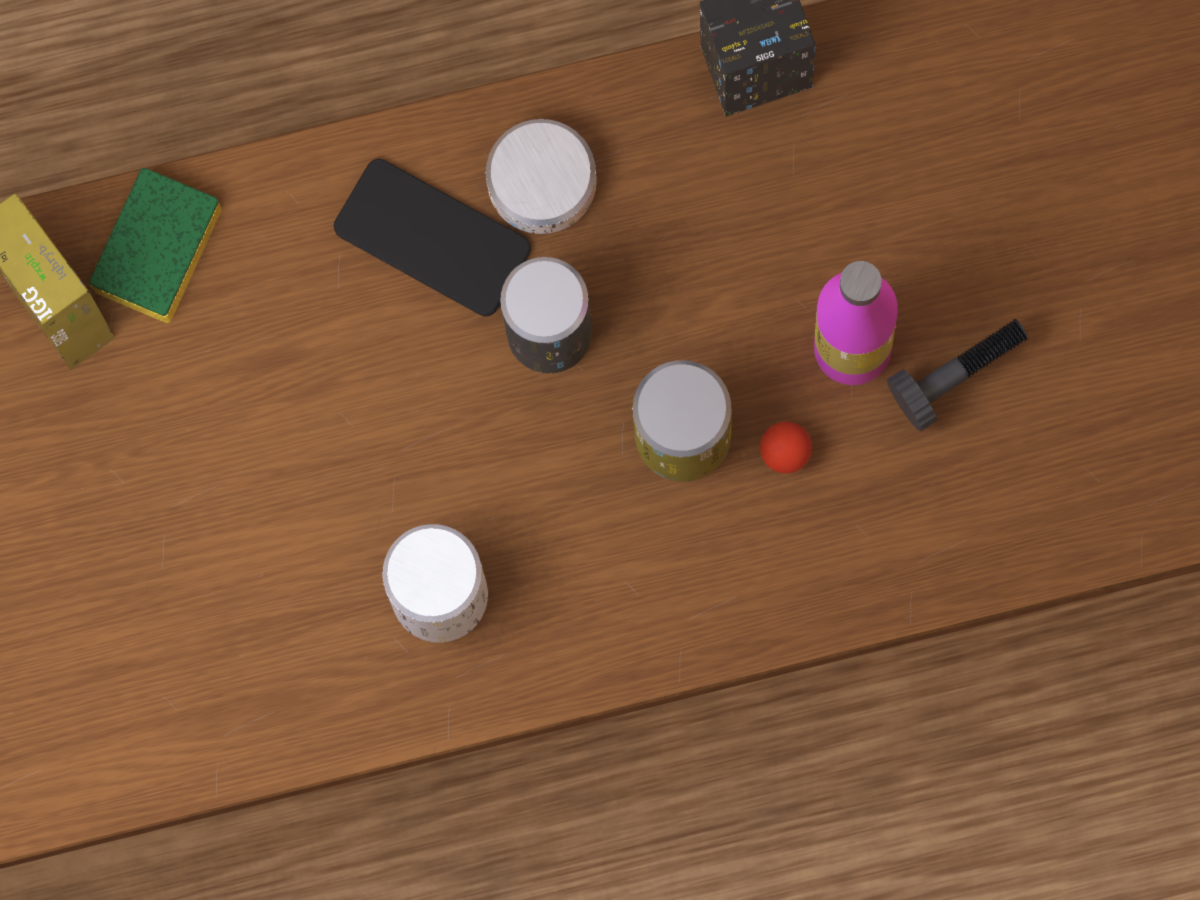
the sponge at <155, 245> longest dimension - 0.3 feet
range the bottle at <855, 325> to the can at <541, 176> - 1.0 feet
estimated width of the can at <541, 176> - 0.3 feet
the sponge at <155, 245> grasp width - 0.2 feet
